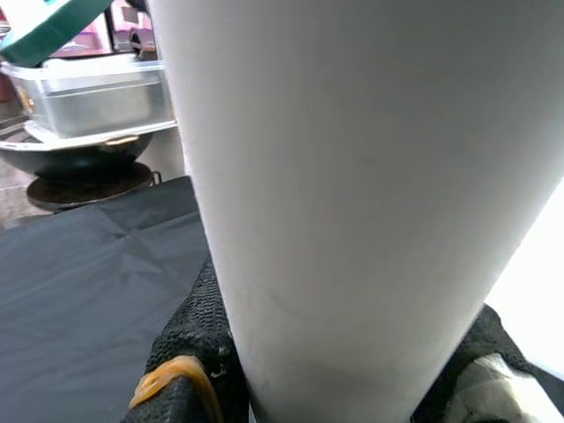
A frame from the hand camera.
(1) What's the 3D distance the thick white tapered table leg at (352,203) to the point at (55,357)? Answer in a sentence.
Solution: The actual distance between the thick white tapered table leg at (352,203) and the point at (55,357) is close to 0.372 m.
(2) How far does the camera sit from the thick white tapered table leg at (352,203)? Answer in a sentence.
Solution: Seen from the camera, the thick white tapered table leg at (352,203) lies at a depth of 0.051 m.
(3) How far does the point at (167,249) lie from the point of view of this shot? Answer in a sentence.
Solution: In camera coordinates, the point at (167,249) has a depth of 0.459 m.
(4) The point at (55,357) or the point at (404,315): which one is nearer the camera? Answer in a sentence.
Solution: Looking at the point at (55,357) and the point at (404,315), what sits nearer the lens is the point at (404,315).
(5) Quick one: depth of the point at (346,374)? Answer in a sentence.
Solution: From where the picture was taken, the point at (346,374) is about 0.067 m away.
